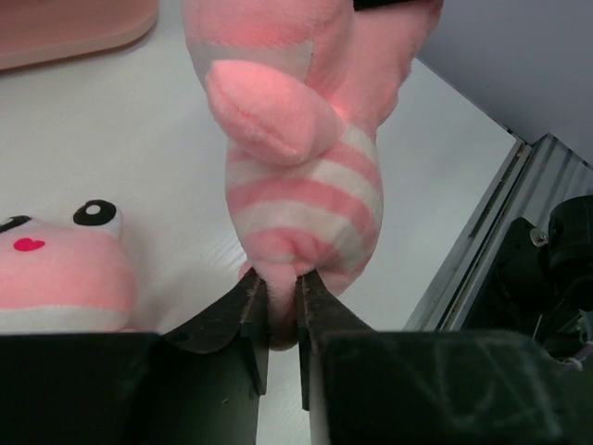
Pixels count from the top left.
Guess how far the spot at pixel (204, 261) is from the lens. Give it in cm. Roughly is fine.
Around 33 cm.

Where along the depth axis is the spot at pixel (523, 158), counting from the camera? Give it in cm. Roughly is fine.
I'd say 54 cm.

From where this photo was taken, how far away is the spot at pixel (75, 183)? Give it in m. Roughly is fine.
I'd say 0.32 m.

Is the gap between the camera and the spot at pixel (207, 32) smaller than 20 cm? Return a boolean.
True

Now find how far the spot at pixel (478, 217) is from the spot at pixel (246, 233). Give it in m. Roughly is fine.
Roughly 0.41 m in a straight line.

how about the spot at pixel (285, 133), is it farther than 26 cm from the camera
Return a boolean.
False

